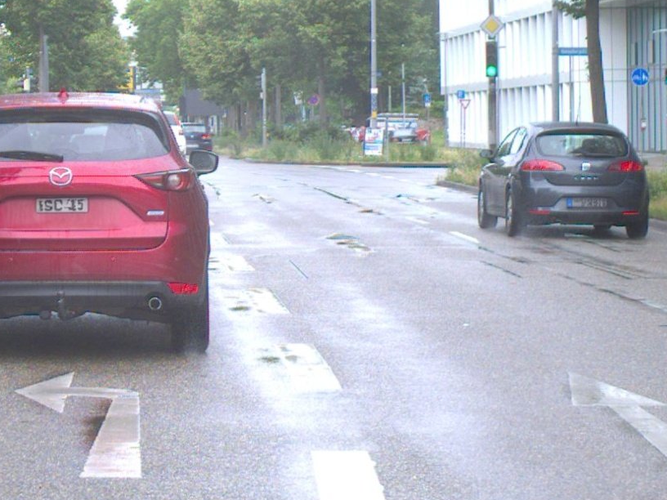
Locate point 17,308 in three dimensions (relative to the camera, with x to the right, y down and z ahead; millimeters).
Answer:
(-1872, 345, 16544)

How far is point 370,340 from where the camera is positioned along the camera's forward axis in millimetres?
19058

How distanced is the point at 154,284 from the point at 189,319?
2.21 feet

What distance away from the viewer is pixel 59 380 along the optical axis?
1619 centimetres

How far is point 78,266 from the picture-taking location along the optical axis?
1641 centimetres

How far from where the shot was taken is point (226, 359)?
56.2 feet

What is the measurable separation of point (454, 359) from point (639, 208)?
16.8 metres

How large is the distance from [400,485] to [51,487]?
57.6 inches

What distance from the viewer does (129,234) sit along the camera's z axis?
16546 mm

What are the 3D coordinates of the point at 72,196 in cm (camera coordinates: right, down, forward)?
(-154, -31, 1645)

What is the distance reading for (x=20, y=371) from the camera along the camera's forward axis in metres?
16.8

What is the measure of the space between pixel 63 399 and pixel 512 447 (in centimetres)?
296

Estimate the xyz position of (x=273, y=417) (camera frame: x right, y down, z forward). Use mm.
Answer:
(-305, 844, 14289)

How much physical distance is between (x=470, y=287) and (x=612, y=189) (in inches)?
390

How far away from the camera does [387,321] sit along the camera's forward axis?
20.6 metres

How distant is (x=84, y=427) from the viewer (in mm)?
13691

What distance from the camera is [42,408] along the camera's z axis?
1473 centimetres

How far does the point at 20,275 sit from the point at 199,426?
2.88 metres
